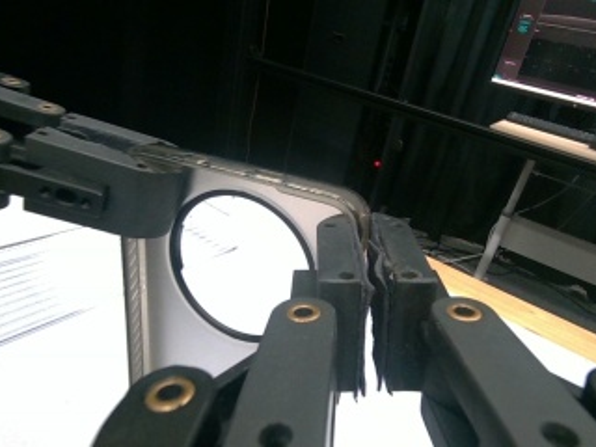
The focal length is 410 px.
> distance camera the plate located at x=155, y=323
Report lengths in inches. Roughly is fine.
about 6 inches
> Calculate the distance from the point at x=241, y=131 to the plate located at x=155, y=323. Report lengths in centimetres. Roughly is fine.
about 142 centimetres
